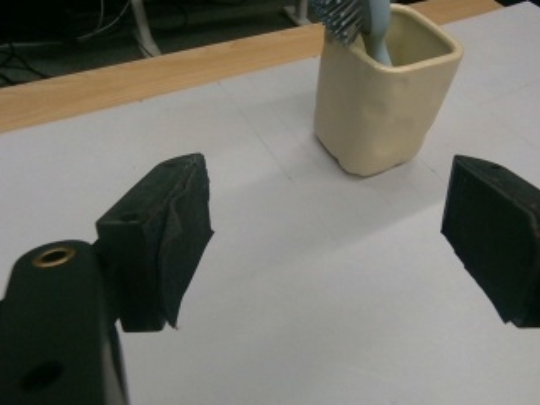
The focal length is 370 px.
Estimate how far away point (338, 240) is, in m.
0.279
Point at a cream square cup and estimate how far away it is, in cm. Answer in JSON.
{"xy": [378, 102], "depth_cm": 24.8}
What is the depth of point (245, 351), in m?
0.223
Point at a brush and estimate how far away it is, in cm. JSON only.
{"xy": [351, 17], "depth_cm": 22.7}
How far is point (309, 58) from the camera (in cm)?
42.5
